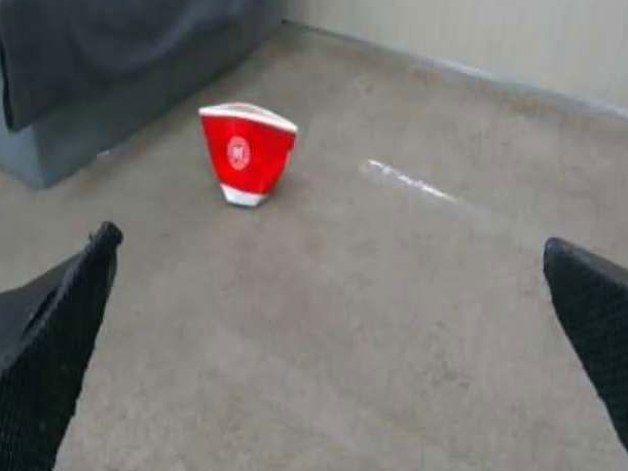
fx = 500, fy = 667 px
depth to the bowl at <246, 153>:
76.3 cm
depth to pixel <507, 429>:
53.1 cm
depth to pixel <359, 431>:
52.1 cm
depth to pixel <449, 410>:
54.5 cm
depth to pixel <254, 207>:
78.6 cm
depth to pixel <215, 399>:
54.1 cm
